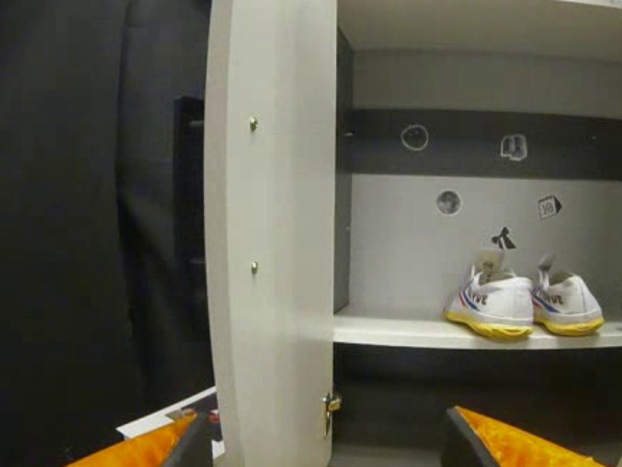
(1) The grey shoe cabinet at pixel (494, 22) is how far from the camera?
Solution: 461 mm
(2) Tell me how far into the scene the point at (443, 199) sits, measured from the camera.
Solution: 661 mm
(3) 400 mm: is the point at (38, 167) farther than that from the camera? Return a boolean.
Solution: true
